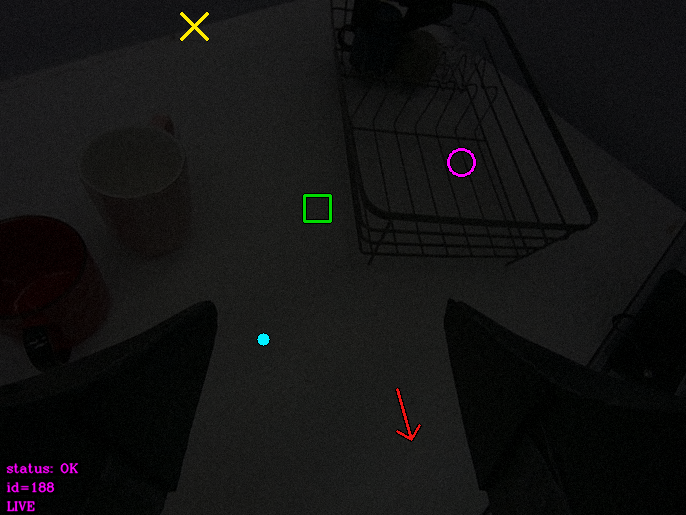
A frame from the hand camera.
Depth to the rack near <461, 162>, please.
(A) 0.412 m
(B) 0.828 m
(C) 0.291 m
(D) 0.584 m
D
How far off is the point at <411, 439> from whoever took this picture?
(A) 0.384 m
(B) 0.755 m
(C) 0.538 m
A
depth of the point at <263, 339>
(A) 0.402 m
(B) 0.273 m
A
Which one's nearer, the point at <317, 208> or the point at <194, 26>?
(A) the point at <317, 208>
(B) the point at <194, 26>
A
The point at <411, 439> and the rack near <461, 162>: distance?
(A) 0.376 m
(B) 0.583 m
A
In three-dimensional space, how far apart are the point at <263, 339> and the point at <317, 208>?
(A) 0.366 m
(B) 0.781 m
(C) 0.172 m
C
